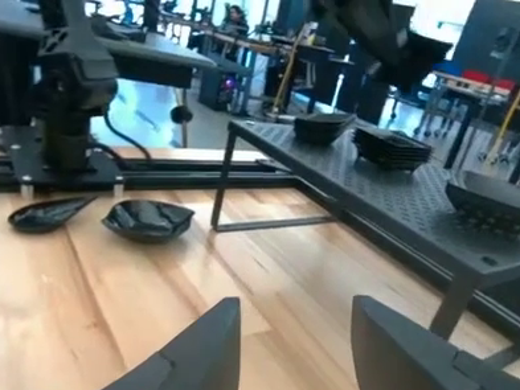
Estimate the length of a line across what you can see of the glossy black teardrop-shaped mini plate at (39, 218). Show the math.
True size ≈ 7.2 cm
Opposite edges: (11, 223), (81, 209)
Apparent size = √((81 − 11)² + (223 − 209)²) = 71 px
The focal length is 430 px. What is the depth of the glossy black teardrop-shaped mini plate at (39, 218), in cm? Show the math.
Distance from the camera = focal length × true size / apparent size = 430 × 7.2 / 71 = 43.6 cm
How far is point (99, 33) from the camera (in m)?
0.849
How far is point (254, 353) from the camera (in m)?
0.357
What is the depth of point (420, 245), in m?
0.297
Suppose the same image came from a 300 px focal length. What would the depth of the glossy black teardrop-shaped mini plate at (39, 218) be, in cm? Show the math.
Distance from the camera = focal length × true size / apparent size = 300 × 7.2 / 71 = 30.4 cm
